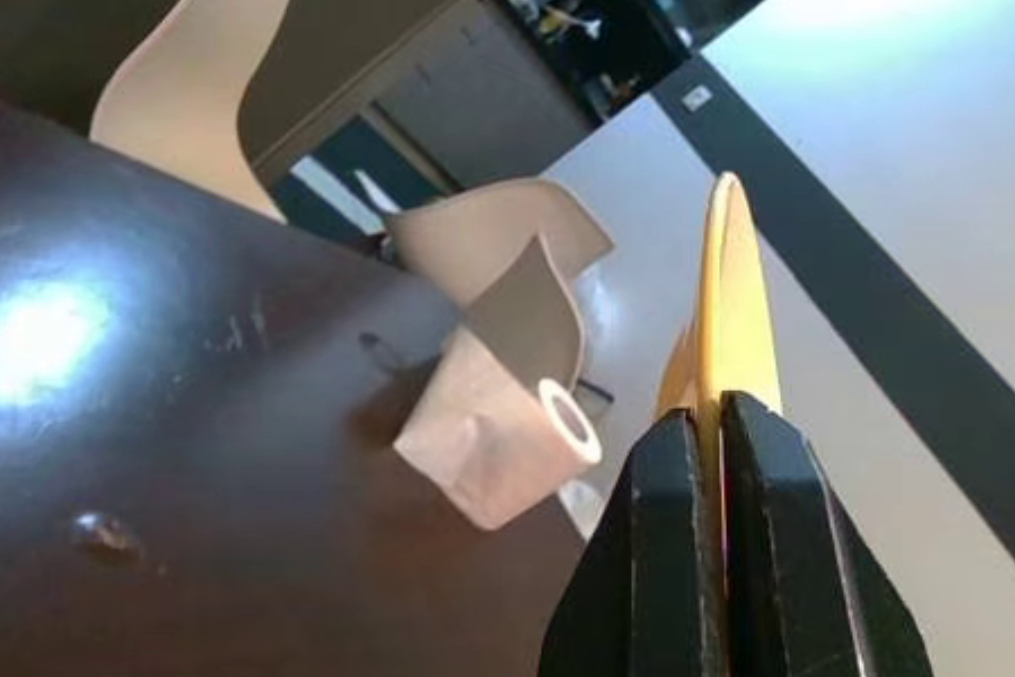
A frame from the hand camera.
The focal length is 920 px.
| gripper opening for the paper roll located at column 495, row 445 | 11.5 cm |
